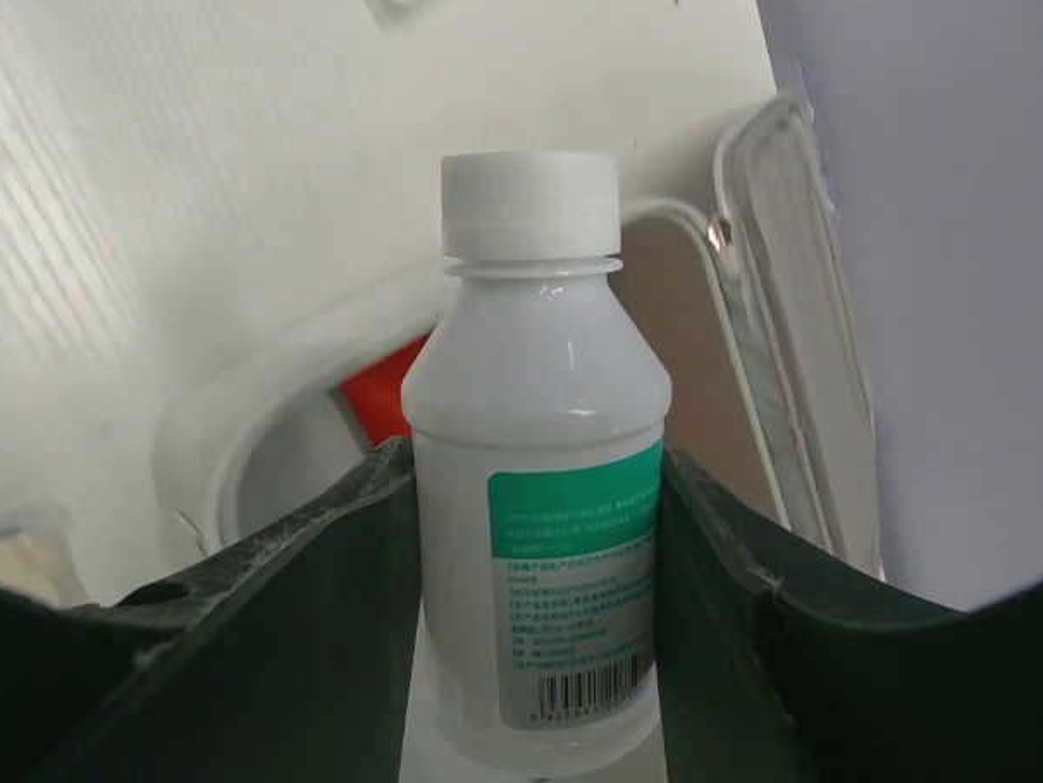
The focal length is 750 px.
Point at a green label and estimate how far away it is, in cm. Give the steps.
Pixel: (561, 511)
Endpoints: (490, 523), (656, 492)
Apparent size = √((656 - 490)² + (523 - 492)²) = 169 px
True size ≈ 2.6 cm
Distance from the camera = focal length × true size / apparent size = 750 × 2.6 / 169 = 11.5 cm
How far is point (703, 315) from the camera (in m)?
0.323
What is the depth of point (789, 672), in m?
0.060
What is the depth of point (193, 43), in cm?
26.0
